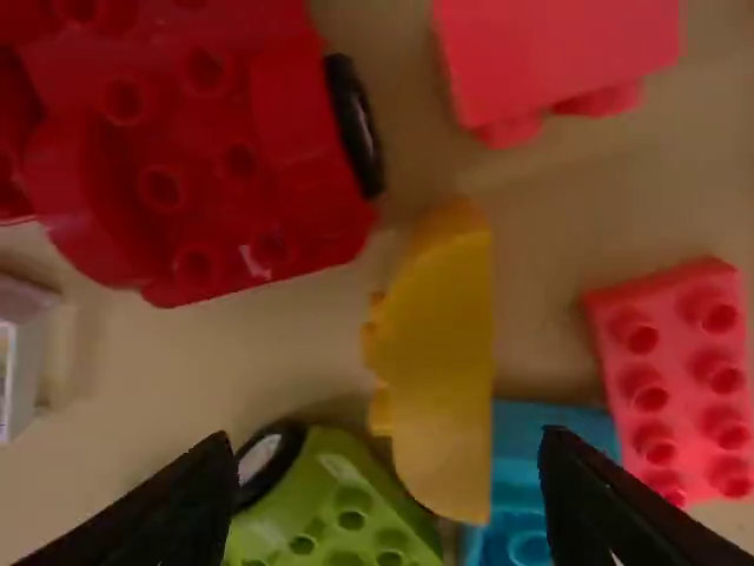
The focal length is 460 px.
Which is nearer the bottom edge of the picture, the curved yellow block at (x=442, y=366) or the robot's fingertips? The robot's fingertips
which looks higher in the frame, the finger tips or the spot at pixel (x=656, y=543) The finger tips
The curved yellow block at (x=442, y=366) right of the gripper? Yes
